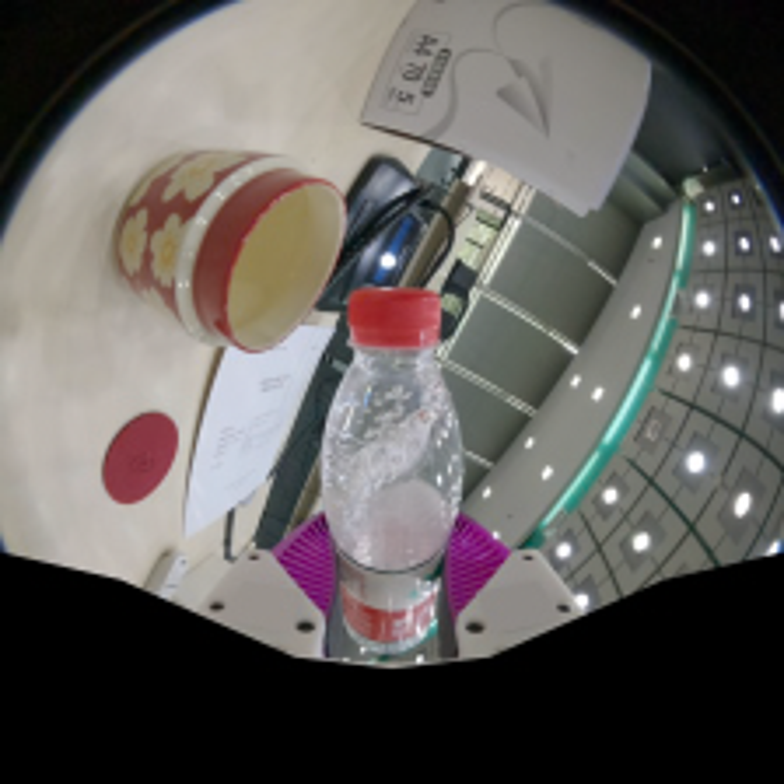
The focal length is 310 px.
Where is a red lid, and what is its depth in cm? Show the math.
Pixel: (397, 313)
Endpoints: (395, 288), (395, 344)
Apparent size = 344 - 288 = 56 px
True size: about 1.6 cm
Distance = focal length * true size / apparent size = 310 * 1.6 / 56 = 8.9 cm
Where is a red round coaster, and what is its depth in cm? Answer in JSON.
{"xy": [141, 456], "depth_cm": 17.1}
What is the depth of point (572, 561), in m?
2.11
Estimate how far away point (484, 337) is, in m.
4.62
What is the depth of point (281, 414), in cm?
41.3
